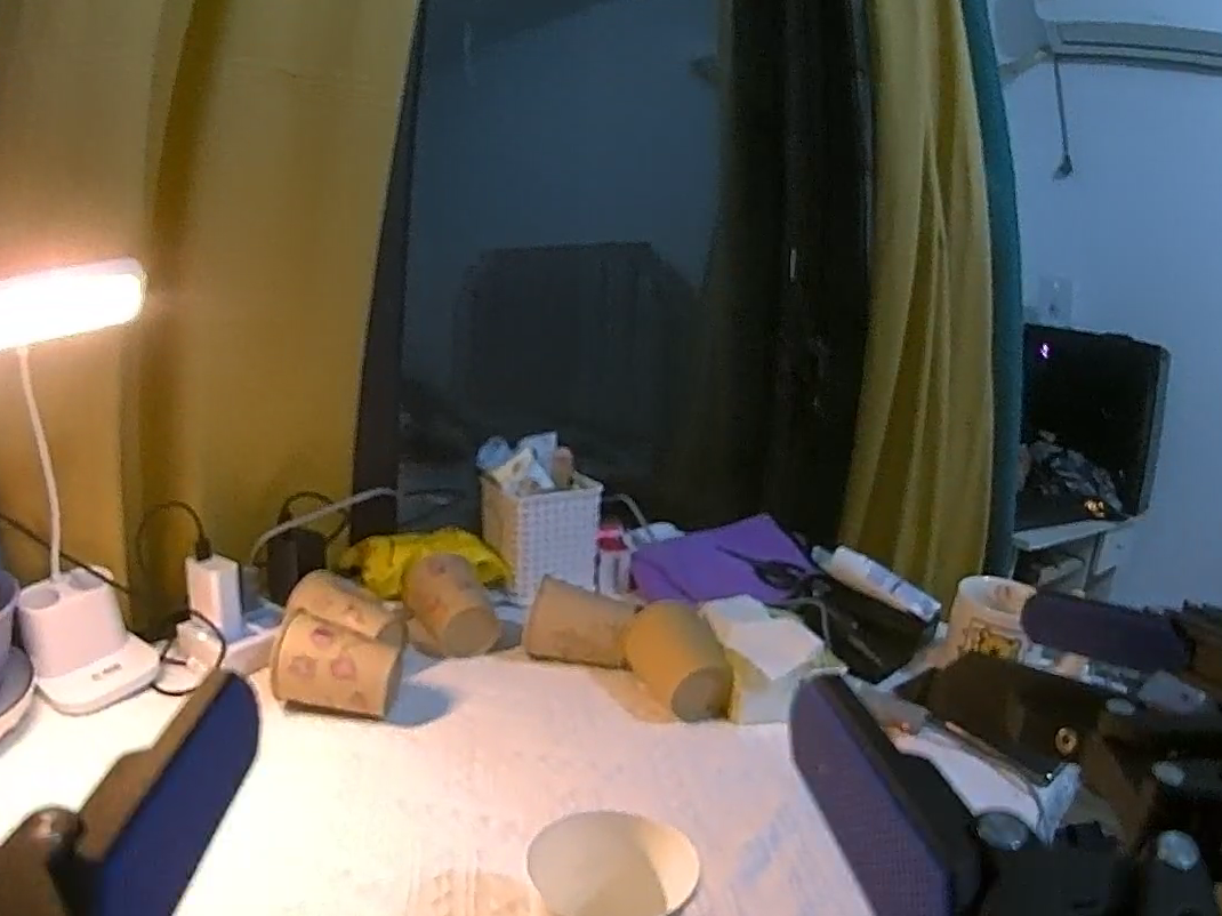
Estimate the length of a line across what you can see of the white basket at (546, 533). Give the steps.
Physical size ~ 11.4 cm
Edges: (486, 541), (597, 537)
Apparent size = sqrt((597 - 486)**2 + (541 - 537)**2) = 111 px
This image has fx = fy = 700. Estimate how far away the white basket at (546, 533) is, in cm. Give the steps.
Depth = focal length * physical size / apparent size = 700 * 11.4 / 111 = 71.9 cm
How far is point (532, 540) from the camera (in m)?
0.685
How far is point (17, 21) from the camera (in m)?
0.310
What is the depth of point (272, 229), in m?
0.522
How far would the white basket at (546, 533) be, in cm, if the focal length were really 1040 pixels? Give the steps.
Depth = focal length * physical size / apparent size = 1040 * 11.4 / 111 = 106.8 cm
